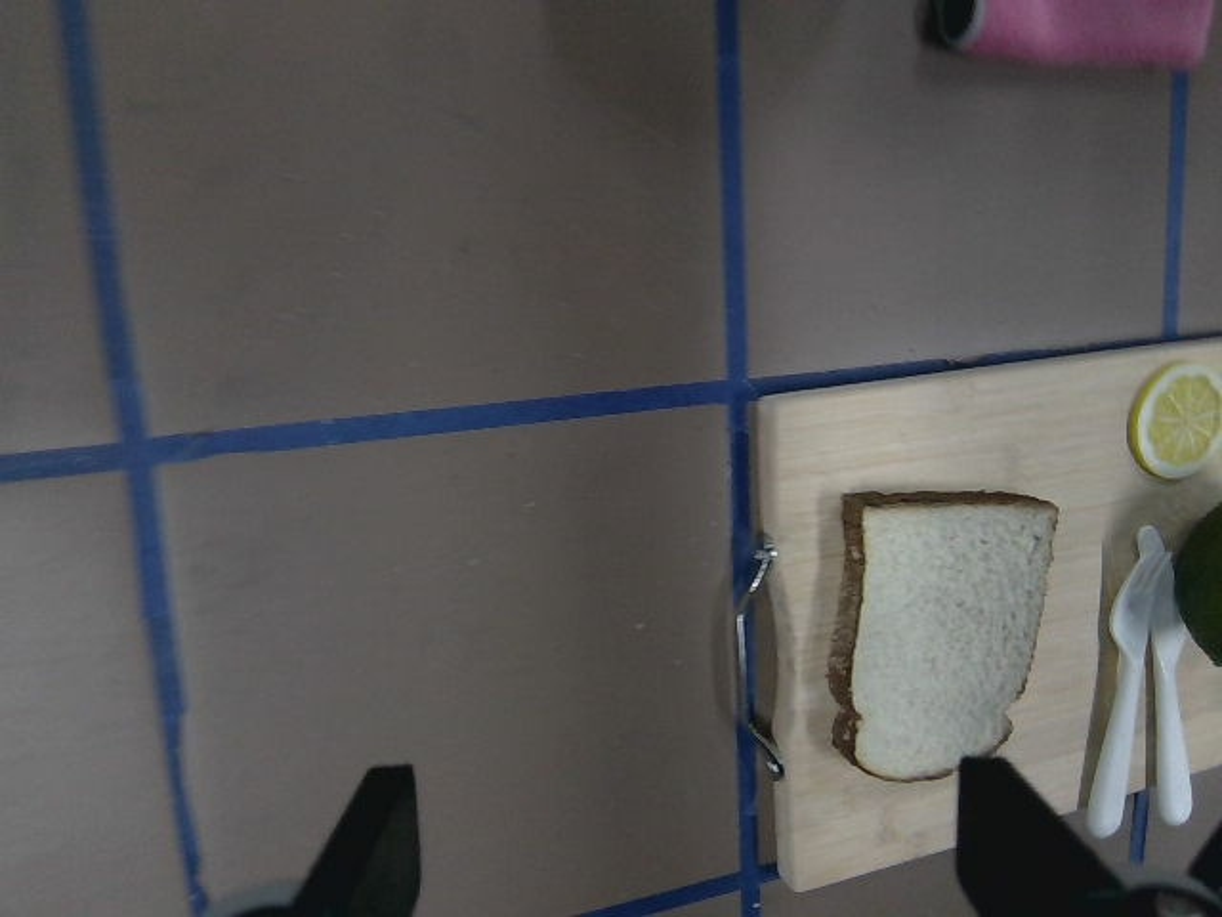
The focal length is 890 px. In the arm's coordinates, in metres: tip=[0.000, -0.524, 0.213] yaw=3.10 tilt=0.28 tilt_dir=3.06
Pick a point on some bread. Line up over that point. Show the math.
Bread: pixel (944, 587)
Going straight down, the gripper lands at: (500, 541)
Offset right in the image ≈ 0.198 m
Offset up in the image ≈ -0.034 m
Image right, in the arm's axes = (cos(yaw), sin(yaw)) = (cos(3.10), sin(3.10)) = (-0.999, 0.042)
Image up, in the arm's axes = (-sin(yaw), cos(yaw)) = (-0.042, -0.999)
Move = offset right × image right + offset up × image up = 0.198 × (-0.999, 0.042) + (-0.034) × (-0.042, -0.999) = (-0.196, 0.042) m
Target = tip + move = (0.000, -0.524) + (-0.196, 0.042) = (-0.196, -0.482) m
Distance to move = √((-0.196)² + 0.042²) = 0.200 m
Lined up to begin with (within 0.02 m)? 0.200 ≥ 0.02, so no
